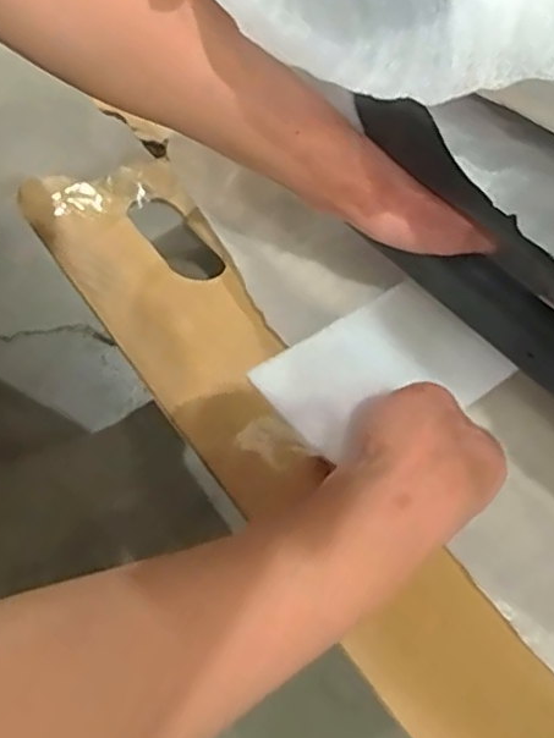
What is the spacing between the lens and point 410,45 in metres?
0.216

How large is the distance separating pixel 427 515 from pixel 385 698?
90 millimetres

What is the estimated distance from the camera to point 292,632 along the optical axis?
20.7cm

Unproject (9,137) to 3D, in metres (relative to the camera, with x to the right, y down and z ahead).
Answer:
(-0.343, -0.298, 0.870)

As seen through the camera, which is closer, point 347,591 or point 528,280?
point 347,591

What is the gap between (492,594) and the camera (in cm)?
30.9

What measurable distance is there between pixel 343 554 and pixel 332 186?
0.169m

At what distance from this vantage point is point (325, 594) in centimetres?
21.5

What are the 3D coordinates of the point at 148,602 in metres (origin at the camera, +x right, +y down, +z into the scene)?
(-0.035, 0.061, 0.200)

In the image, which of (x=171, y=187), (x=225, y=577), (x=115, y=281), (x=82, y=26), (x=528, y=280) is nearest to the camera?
(x=225, y=577)

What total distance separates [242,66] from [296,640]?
8.53 inches

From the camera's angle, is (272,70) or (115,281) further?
(115,281)

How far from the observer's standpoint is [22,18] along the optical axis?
10.26 inches

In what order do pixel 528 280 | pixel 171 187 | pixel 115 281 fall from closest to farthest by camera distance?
pixel 528 280
pixel 115 281
pixel 171 187

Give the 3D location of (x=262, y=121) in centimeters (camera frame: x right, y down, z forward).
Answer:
(-0.7, -10.9, 29.8)

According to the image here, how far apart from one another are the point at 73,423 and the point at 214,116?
1.044 feet

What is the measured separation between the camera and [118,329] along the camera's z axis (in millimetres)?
401

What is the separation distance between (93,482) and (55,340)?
0.132m

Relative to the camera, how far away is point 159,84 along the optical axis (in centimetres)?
28.3

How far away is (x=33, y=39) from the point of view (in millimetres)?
270

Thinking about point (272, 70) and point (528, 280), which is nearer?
point (272, 70)

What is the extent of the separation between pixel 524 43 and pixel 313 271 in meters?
0.270

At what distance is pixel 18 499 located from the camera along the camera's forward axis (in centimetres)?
51.9
